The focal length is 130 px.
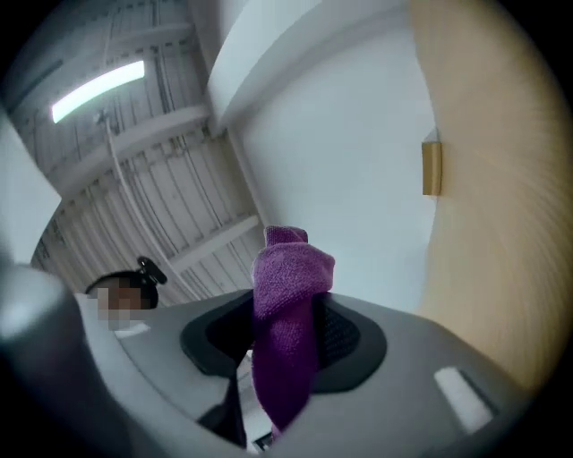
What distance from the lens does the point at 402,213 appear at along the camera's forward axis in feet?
2.21

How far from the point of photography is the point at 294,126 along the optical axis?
0.92m

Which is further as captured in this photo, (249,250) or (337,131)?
(249,250)

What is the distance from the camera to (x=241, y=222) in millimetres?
1819

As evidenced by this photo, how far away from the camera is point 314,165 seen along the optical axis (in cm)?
98.7

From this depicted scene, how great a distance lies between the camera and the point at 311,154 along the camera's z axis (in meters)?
0.96

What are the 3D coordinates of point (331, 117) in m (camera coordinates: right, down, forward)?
(0.296, -0.665, 0.691)

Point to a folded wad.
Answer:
(289, 287)

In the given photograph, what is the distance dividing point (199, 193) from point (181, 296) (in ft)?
5.13

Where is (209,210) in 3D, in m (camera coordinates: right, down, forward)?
(-1.064, -0.191, 1.775)

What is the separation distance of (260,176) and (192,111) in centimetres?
116.1

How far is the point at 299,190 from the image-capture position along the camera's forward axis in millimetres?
1248

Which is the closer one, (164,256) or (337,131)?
(337,131)

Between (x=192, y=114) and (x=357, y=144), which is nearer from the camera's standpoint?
(x=357, y=144)

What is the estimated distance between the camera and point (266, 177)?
1522 millimetres

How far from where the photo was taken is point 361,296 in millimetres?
1341

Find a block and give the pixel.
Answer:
[431, 168]

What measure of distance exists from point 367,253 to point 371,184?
0.59 m

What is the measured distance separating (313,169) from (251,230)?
1539 mm
